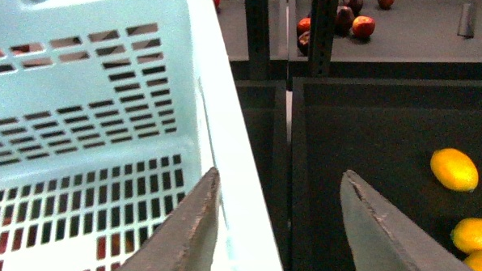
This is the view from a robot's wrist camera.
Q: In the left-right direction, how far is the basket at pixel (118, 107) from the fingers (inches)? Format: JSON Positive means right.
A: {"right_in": -5.8}
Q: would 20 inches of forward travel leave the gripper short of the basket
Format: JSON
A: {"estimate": false}
